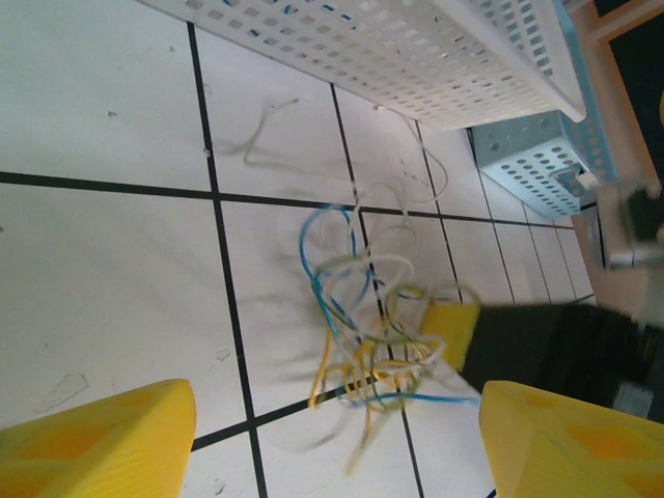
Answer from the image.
Which is closer to the gripper's jaws: the white basket located at column 448, row 62, or the blue basket located at column 535, row 155?
The white basket.

